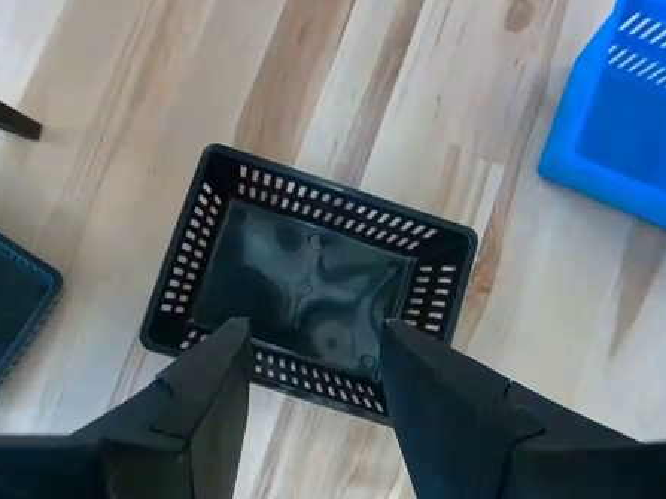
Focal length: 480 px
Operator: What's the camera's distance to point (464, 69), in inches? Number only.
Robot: 13.6
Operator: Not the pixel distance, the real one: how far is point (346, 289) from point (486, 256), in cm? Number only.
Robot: 9.8
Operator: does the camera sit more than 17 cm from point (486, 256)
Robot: Yes
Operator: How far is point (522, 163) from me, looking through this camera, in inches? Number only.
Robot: 13.6
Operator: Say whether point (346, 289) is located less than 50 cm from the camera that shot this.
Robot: Yes
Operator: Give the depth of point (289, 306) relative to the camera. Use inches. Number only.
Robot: 12.1
